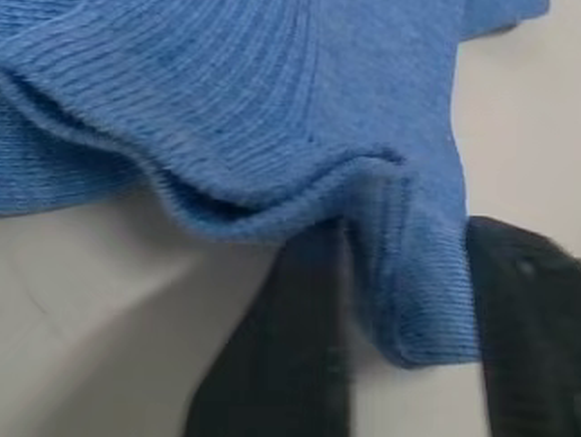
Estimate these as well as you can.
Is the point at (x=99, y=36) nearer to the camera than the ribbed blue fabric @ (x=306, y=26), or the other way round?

The point at (x=99, y=36).

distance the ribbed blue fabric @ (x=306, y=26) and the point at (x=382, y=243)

5 cm.

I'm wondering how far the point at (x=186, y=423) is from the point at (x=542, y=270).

4 cm.

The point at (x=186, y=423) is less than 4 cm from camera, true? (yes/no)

No.

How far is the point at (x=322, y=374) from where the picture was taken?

7 cm.

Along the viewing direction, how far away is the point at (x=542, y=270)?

8 cm.

